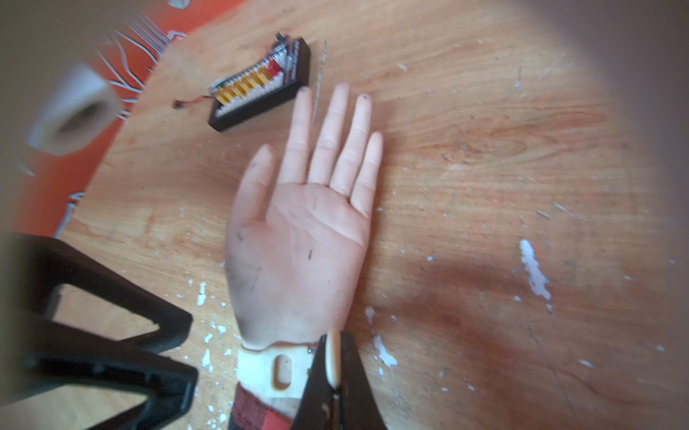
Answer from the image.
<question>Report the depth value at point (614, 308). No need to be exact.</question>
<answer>about 11 centimetres</answer>
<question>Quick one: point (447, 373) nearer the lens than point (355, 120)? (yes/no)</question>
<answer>yes</answer>
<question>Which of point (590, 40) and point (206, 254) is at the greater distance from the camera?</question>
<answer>point (206, 254)</answer>
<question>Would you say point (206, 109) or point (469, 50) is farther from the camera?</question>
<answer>point (206, 109)</answer>
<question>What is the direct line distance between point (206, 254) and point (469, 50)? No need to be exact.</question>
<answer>about 29 centimetres</answer>
